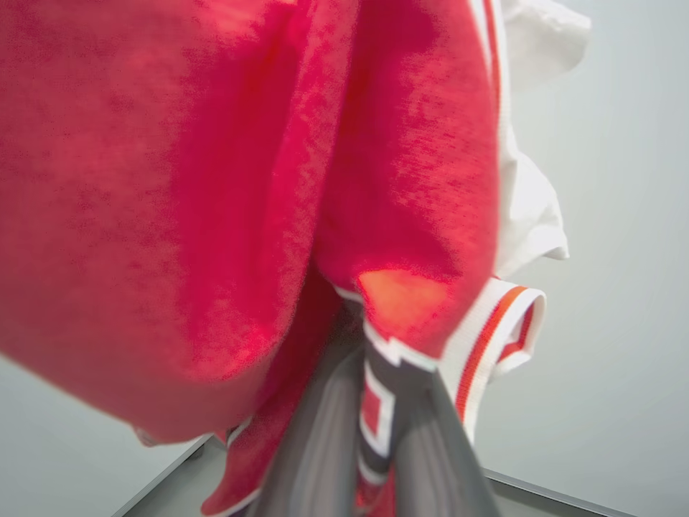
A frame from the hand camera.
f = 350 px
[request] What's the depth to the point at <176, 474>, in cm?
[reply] Looking through the camera, the point at <176, 474> is about 74.6 centimetres away.
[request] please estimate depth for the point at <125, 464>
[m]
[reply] The distance from the camera to the point at <125, 464> is 0.596 metres.
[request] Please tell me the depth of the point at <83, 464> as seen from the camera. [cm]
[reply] The point at <83, 464> is at a depth of 53.6 centimetres.
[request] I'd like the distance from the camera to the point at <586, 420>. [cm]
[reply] Relative to the camera, the point at <586, 420> sits at a depth of 52.9 centimetres.
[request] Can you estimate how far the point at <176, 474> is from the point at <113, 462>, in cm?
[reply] Between the point at <113, 462> and the point at <176, 474>, the distance is 21.0 centimetres.
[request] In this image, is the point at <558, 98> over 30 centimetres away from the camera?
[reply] Yes
